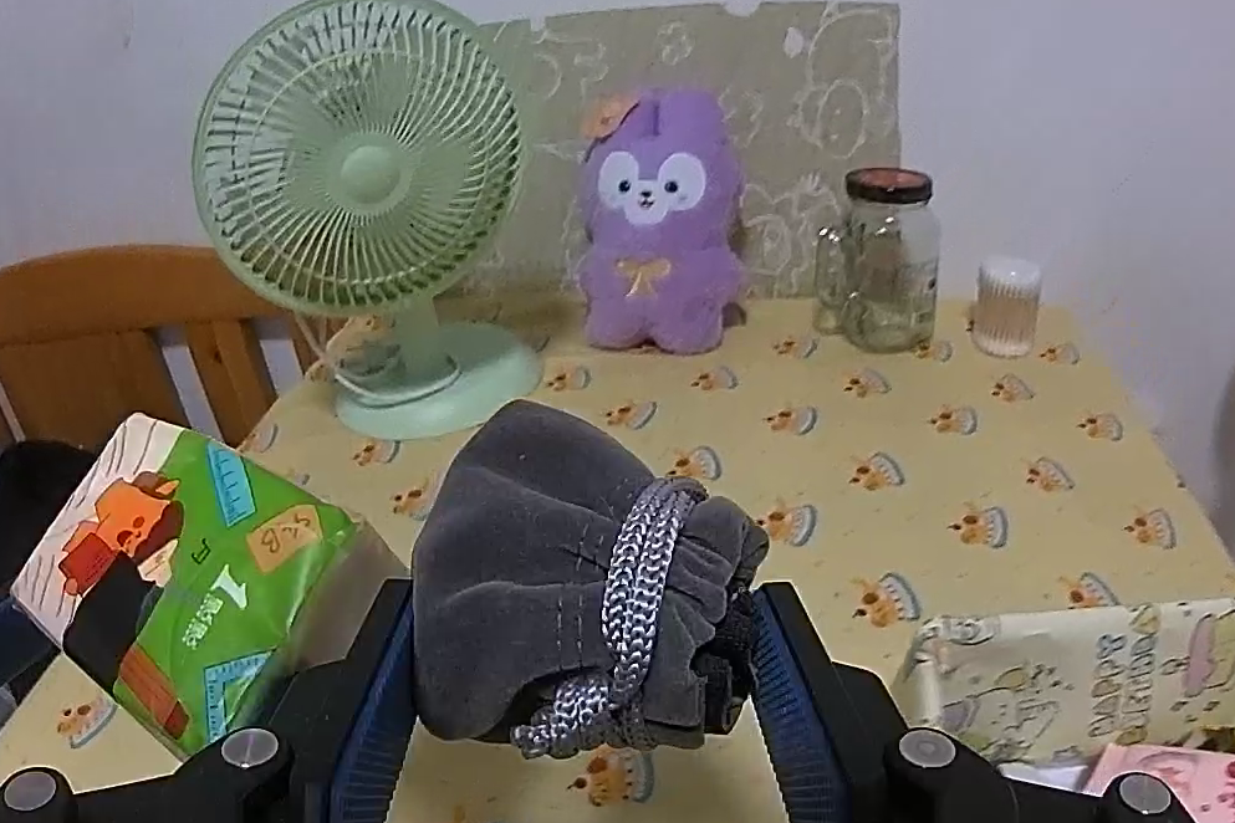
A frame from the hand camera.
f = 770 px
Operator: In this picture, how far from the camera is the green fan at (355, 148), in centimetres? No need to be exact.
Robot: roughly 42 centimetres
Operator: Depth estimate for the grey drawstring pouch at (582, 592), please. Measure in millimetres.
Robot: roughly 102 millimetres
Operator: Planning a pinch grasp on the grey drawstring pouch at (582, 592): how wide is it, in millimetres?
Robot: roughly 50 millimetres
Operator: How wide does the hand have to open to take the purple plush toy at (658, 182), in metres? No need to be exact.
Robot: roughly 0.12 metres
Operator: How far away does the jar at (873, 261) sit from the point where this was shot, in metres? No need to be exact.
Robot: roughly 0.56 metres
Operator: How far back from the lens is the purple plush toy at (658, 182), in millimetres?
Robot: roughly 600 millimetres
